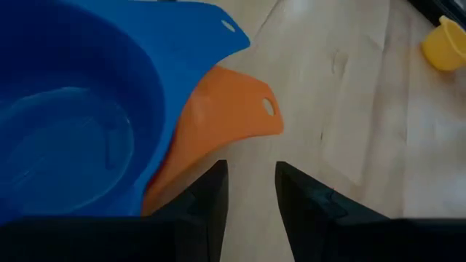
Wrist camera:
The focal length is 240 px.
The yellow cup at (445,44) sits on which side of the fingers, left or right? Looks like right.
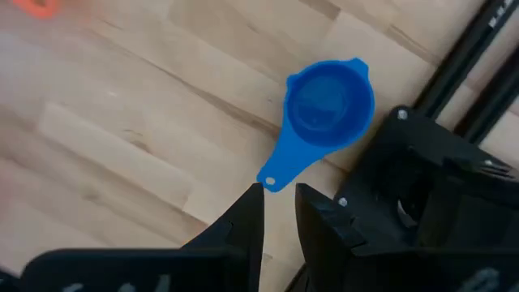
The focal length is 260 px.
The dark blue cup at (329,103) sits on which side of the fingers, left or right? Looks like right.
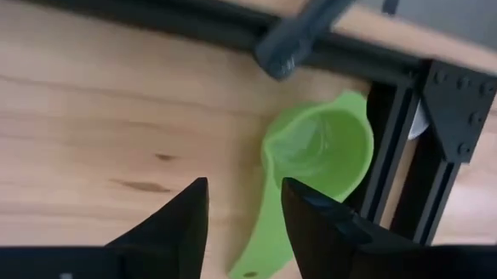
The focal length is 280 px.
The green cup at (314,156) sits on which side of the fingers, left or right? Looks like right.
